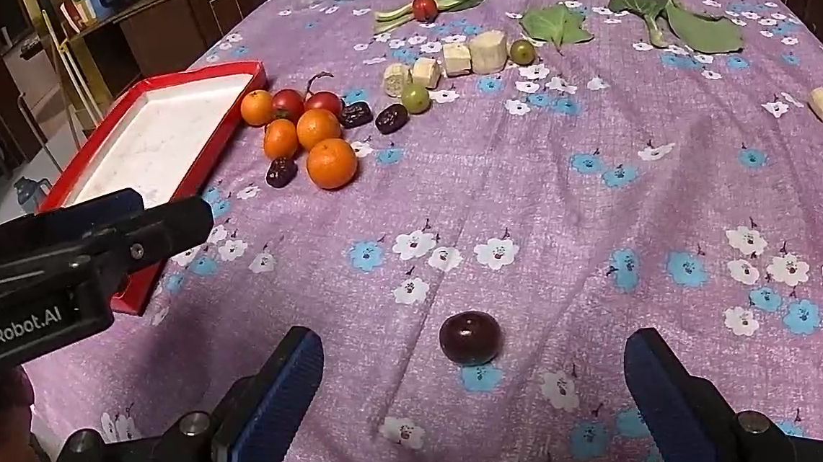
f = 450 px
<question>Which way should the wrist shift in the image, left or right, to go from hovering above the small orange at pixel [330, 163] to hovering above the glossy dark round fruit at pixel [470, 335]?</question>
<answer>right</answer>
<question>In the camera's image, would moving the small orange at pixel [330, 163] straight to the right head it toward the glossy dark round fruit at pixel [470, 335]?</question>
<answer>yes</answer>
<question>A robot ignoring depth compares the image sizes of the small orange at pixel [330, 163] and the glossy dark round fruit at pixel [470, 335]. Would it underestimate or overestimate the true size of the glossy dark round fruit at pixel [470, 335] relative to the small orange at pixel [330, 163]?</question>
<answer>overestimate</answer>
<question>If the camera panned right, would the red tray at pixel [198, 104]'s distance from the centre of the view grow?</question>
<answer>yes</answer>
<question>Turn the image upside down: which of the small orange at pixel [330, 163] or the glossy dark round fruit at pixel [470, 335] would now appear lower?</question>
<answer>the small orange</answer>
